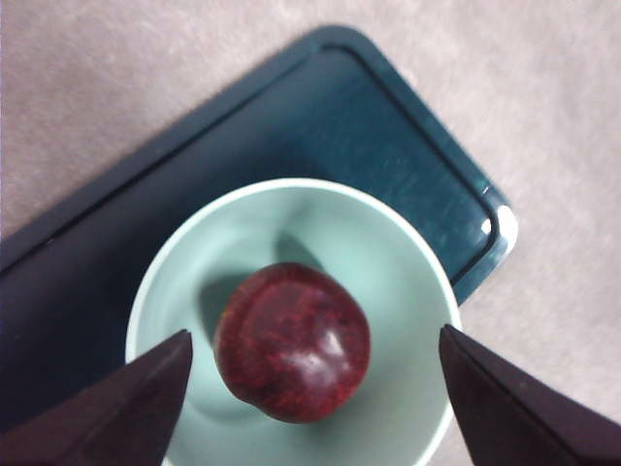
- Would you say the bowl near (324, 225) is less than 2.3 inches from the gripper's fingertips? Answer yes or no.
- No.
